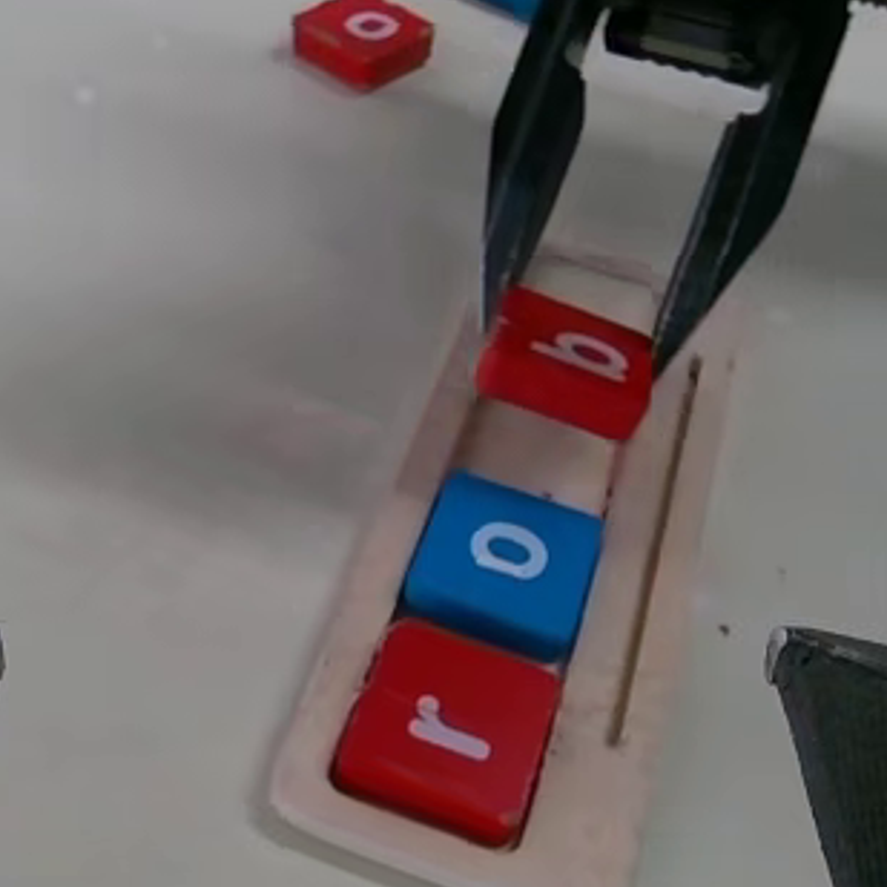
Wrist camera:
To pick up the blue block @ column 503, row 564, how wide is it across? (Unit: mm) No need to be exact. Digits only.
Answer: 29
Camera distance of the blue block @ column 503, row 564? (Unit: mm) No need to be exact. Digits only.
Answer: 192
